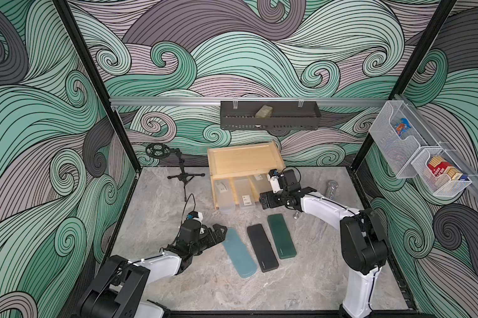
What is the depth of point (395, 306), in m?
0.80
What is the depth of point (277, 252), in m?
0.93
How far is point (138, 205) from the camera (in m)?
1.07
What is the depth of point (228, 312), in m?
0.80
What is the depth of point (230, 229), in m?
0.99
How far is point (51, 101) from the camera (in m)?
0.69
